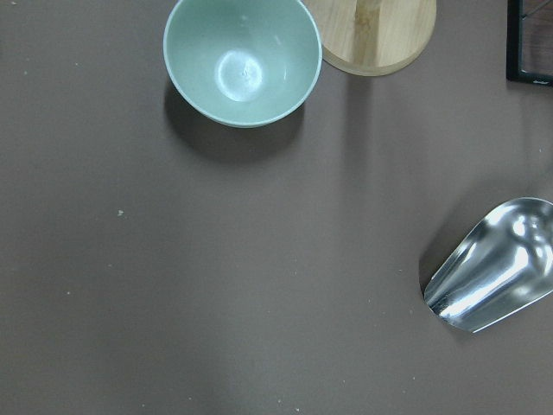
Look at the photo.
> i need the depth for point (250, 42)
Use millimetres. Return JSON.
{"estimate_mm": 385}
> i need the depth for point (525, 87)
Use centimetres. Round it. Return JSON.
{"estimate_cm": 43}
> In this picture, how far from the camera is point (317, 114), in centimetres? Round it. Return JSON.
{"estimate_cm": 40}
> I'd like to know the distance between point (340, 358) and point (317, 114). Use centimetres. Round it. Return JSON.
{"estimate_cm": 24}
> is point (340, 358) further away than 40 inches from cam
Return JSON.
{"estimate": false}
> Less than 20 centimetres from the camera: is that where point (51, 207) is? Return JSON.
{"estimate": false}
